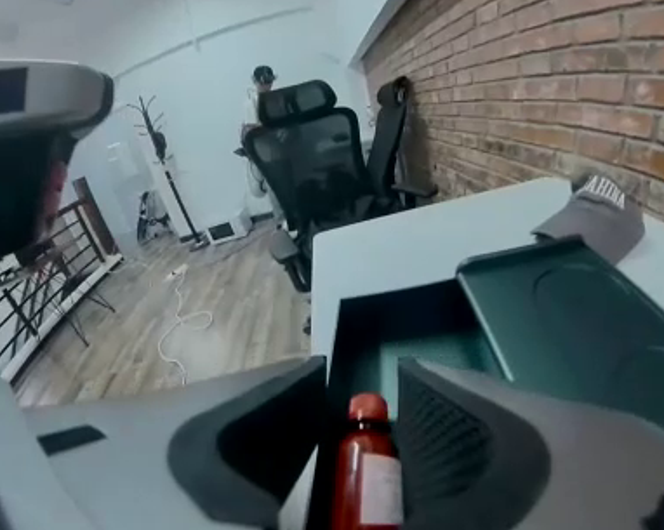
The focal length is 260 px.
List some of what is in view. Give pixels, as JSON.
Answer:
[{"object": "bottle", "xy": [364, 475]}]

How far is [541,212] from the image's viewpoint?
0.392 metres

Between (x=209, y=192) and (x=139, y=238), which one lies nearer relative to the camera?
(x=209, y=192)

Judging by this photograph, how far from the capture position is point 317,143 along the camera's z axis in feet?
3.645

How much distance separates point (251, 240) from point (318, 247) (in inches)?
102.92

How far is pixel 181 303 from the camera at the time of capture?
2.156 m

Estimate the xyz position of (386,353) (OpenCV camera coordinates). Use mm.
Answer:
(56, 95, 270)

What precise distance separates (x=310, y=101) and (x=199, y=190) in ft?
8.149

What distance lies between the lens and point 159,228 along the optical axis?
364.6 cm

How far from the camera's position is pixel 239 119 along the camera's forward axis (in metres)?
2.567

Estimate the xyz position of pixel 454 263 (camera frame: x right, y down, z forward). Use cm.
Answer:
(17.8, 0.0, 35.9)

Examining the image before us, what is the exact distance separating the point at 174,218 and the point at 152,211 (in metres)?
0.629

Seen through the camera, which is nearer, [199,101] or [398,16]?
[398,16]

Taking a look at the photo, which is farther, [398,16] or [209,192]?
[209,192]

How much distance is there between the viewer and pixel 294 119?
1073 millimetres

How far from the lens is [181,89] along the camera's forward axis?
2356 mm

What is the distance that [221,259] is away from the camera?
2.700 metres

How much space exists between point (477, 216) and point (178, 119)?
3.312m
